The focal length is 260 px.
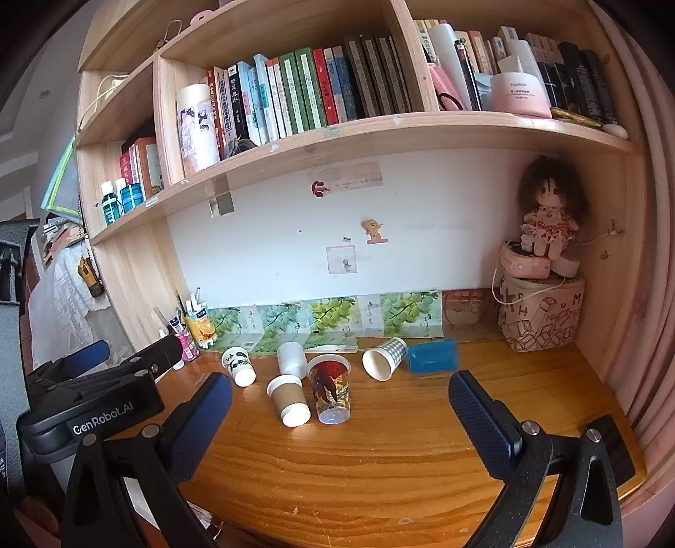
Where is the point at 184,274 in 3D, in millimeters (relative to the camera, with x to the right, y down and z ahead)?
(-531, -80, 764)

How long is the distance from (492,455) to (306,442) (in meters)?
0.406

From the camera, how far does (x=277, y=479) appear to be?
0.333 m

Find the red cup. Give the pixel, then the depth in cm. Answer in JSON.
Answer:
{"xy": [331, 388], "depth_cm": 43.1}

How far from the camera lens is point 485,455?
0.071m

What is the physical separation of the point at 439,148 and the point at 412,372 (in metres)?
0.481

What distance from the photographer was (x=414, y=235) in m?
0.572

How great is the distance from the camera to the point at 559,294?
0.397 meters

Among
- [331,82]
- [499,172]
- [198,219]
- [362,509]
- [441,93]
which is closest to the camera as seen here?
[441,93]

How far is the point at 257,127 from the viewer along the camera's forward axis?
0.373m

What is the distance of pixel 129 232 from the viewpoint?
1.778 feet

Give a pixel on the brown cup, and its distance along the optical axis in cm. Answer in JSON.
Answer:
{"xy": [289, 398], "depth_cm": 43.5}

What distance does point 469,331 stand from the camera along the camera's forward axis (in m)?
0.601

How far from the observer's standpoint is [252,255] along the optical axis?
2.234 ft

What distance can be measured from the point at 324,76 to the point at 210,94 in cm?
22.0

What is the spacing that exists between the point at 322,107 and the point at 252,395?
59.5 centimetres

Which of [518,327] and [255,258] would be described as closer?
[518,327]

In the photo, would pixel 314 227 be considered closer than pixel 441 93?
No

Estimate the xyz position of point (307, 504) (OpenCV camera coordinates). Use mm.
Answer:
(-49, 301, 289)
